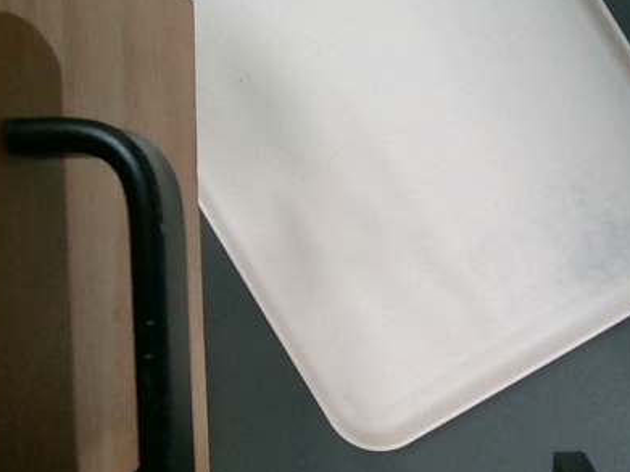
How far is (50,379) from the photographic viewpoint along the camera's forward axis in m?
0.151

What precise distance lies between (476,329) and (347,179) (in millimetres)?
121

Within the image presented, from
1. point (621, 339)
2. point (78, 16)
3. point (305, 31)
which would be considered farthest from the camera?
point (305, 31)

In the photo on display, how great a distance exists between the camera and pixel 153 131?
219mm

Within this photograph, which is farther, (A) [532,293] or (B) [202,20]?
(B) [202,20]

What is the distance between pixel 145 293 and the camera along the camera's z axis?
0.126 m

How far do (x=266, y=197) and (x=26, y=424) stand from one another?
264mm

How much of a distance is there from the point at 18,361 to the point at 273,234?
0.845 ft

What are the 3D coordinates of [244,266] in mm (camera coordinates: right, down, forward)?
(-43, 19, 399)

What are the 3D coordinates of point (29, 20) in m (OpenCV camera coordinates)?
(-0.067, -0.052, 0.160)

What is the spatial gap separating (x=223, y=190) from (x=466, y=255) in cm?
15.7

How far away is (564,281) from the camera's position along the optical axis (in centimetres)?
35.7

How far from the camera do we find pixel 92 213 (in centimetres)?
17.3

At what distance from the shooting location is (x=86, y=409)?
0.163m

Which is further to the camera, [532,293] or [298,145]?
[298,145]

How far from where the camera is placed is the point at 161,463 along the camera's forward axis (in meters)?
0.123

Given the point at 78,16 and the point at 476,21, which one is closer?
the point at 78,16

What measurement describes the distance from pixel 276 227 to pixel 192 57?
15.5cm

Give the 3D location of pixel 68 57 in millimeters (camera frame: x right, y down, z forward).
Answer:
(-64, -47, 173)

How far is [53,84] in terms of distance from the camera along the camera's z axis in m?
0.162

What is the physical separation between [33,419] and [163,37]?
142 mm

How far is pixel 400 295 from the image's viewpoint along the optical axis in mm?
379

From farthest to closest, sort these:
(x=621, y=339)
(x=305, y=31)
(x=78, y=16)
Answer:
(x=305, y=31) → (x=621, y=339) → (x=78, y=16)
